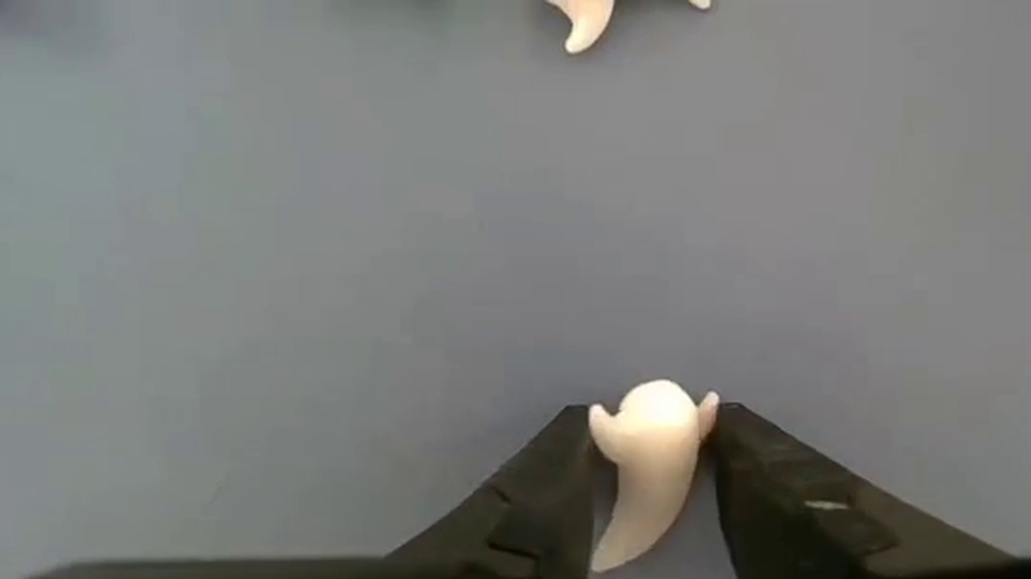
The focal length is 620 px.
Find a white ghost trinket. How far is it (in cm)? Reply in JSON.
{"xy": [648, 473], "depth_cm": 10.2}
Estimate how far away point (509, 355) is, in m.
0.111
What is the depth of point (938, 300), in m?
0.113
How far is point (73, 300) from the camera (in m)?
0.109
